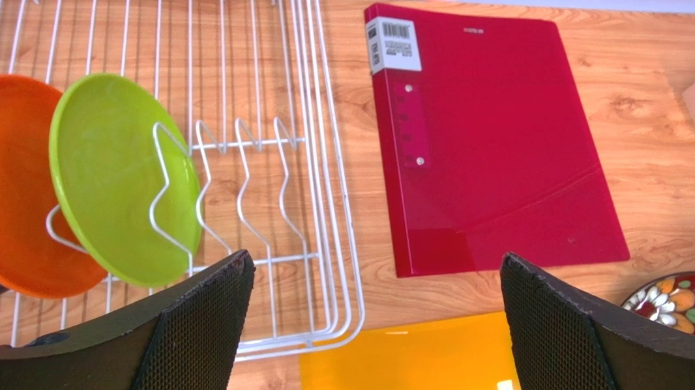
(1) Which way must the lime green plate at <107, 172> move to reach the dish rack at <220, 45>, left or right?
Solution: right
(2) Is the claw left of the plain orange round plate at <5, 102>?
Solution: nope
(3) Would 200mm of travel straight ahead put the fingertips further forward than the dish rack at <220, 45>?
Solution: nope
